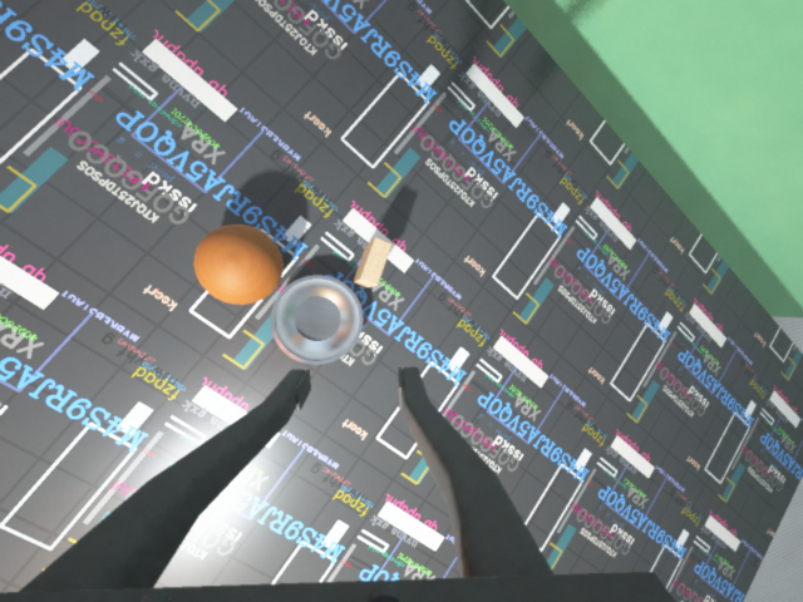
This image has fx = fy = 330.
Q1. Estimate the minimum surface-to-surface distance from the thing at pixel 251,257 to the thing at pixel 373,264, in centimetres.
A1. About 6 cm

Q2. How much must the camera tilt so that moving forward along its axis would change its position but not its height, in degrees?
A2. About 75°

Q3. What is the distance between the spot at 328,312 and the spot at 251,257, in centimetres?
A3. About 10 cm

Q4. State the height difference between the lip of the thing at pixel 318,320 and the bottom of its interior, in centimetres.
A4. About 2 cm

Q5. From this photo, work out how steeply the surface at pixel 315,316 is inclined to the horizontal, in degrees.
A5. About 0°

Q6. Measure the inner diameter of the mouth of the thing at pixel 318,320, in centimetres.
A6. About 8 cm

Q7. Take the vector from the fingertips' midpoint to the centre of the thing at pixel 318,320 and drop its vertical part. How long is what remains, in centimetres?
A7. About 2 cm

